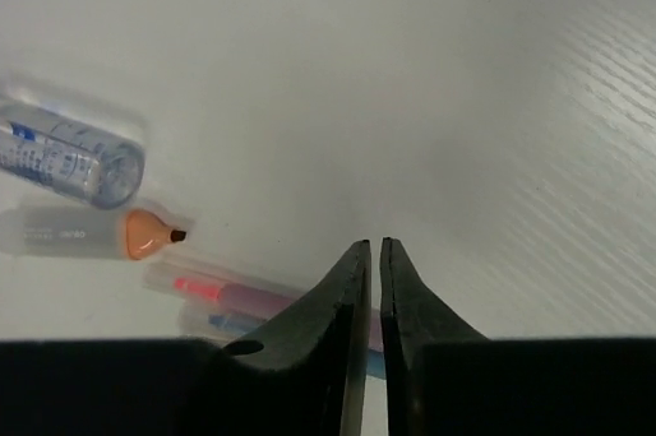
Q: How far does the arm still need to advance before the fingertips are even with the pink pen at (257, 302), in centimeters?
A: Around 1.9 centimeters.
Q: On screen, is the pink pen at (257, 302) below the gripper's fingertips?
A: Yes.
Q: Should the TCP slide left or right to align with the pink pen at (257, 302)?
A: Left.
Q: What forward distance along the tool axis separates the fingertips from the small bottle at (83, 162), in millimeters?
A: Around 64 millimeters.
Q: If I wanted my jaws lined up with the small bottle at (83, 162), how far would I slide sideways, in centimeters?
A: Left: 12.7 centimeters.
